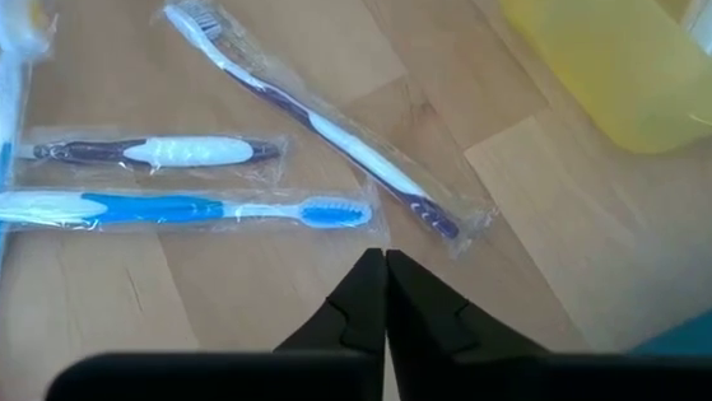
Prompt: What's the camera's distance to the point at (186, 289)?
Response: approx. 7.0 in

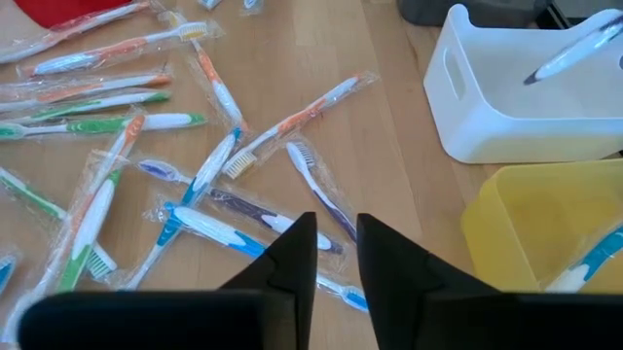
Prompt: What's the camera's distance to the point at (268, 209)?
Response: approx. 10.4 in

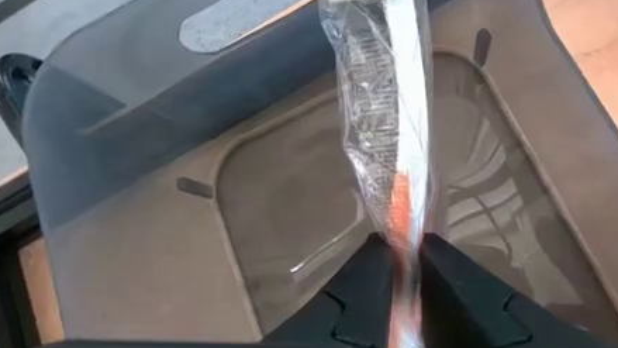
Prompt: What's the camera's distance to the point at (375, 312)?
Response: approx. 2.6 in

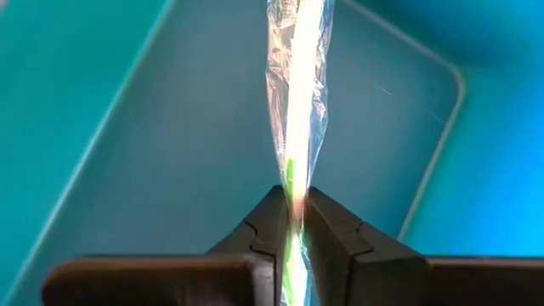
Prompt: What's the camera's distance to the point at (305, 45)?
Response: approx. 3.6 in

